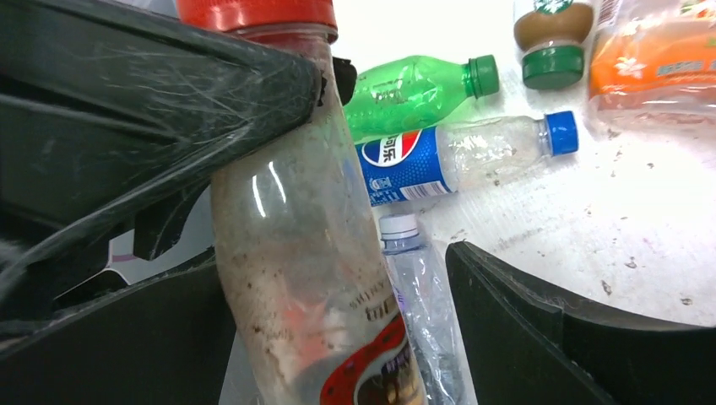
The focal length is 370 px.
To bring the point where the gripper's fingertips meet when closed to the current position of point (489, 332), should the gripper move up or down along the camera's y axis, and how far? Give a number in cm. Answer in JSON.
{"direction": "down", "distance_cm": 2.0}

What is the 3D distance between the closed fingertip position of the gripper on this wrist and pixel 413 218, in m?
0.165

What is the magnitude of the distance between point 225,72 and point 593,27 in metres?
0.273

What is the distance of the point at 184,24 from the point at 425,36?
0.309 metres

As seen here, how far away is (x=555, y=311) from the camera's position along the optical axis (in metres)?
0.075

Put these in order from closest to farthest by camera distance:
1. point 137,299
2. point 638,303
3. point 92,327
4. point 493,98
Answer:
point 92,327 → point 137,299 → point 638,303 → point 493,98

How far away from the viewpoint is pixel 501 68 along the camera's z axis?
1.005 ft

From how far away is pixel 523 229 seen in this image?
293 millimetres

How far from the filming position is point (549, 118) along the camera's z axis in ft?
0.835

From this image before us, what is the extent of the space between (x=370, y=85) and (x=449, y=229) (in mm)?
140

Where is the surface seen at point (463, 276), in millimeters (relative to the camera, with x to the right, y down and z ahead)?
(38, 26, 129)

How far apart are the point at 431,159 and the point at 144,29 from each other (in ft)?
0.728

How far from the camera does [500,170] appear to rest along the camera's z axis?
28.6cm

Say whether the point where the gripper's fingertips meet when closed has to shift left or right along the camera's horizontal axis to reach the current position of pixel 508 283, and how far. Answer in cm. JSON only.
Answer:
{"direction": "right", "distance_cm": 4.3}

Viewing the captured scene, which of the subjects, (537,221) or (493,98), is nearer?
(537,221)

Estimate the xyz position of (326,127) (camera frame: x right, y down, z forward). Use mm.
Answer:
(-7, -17, 86)

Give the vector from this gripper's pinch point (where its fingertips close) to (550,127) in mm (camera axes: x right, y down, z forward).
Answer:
(138, -70, 103)

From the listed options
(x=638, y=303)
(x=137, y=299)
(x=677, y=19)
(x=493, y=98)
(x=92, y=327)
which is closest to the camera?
(x=92, y=327)

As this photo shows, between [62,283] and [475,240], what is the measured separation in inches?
10.94

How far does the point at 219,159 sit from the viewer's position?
0.080m

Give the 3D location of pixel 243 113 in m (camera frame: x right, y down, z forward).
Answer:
(-0.024, -0.019, 0.078)

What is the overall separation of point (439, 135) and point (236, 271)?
21.8 cm

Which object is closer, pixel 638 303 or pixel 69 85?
pixel 69 85

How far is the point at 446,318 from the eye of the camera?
0.979ft

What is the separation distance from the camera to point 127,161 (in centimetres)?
8.4

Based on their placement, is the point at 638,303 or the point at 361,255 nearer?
the point at 361,255

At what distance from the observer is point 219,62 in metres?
0.076
